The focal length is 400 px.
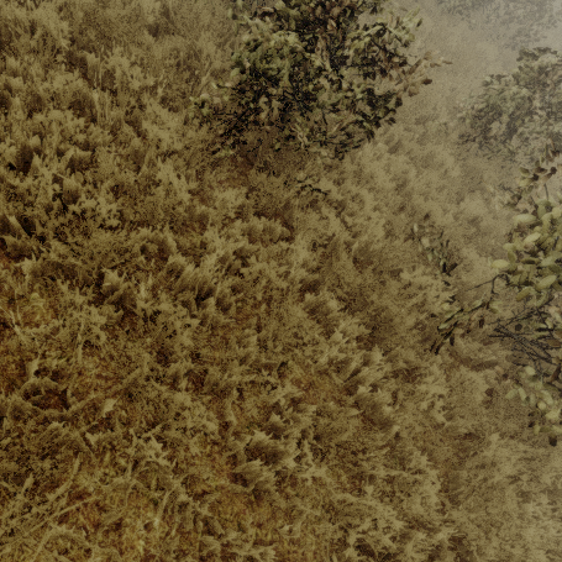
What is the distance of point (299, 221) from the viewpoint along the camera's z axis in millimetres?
5197

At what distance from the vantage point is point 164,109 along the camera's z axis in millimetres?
4669

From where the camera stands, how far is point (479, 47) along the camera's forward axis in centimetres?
1204

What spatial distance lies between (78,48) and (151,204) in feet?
8.22

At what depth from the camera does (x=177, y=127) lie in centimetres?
473

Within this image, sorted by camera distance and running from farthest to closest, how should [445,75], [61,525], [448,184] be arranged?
[445,75] > [448,184] > [61,525]

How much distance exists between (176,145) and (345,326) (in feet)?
8.94

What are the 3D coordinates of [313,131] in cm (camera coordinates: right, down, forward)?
(33, -164, 469)

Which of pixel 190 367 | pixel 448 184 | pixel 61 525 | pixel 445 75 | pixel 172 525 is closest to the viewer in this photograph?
pixel 61 525

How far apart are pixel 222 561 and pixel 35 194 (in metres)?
3.54

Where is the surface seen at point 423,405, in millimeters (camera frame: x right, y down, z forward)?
(1430, 1291, 4019)

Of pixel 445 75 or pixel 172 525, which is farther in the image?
pixel 445 75

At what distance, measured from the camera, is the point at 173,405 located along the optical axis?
2877 mm

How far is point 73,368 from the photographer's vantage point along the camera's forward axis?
3090mm

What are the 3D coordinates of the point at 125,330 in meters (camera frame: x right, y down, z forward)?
(-1.43, 0.46, 3.48)

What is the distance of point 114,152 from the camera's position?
4385mm

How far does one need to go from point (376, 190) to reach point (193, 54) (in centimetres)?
327

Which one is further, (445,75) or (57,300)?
(445,75)

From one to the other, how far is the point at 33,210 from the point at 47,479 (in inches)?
87.8

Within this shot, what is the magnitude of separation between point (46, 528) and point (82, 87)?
14.7 ft

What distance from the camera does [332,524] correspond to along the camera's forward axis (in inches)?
134

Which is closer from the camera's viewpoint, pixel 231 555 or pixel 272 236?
pixel 231 555

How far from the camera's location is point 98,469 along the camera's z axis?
277 centimetres
